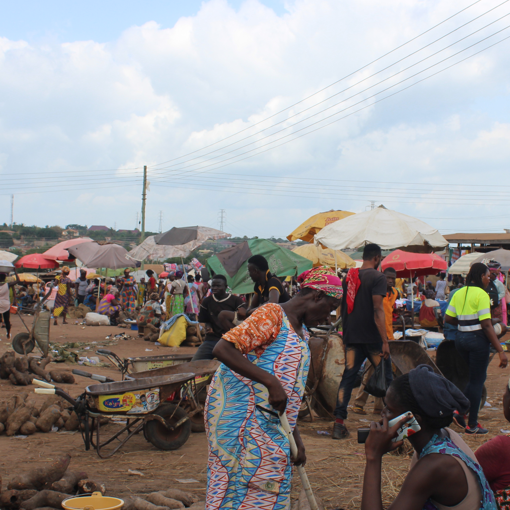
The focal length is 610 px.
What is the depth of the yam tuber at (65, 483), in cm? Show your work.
Opposite edges: (46, 488), (88, 476)
Real size ≈ 29.7 cm
Size in the image = sqrt((88 - 46)^2 + (488 - 476)^2) = 44 px
Distance = focal length * real size / size in the image = 610 * 29.7 / 44 = 411.8 cm
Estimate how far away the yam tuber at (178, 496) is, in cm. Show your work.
Opposite edges: (160, 491), (190, 506)
Real size ≈ 24.7 cm
Size in the image = sqrt((190 - 160)^2 + (506 - 491)^2) = 34 px
Distance = focal length * real size / size in the image = 610 * 24.7 / 34 = 443.1 cm
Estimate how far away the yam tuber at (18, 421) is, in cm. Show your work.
Opposite edges: (30, 406), (6, 434)
Real size ≈ 41.0 cm
Size in the image = sqrt((30 - 6)^2 + (434 - 406)^2) = 37 px
Distance = focal length * real size / size in the image = 610 * 41.0 / 37 = 675.9 cm
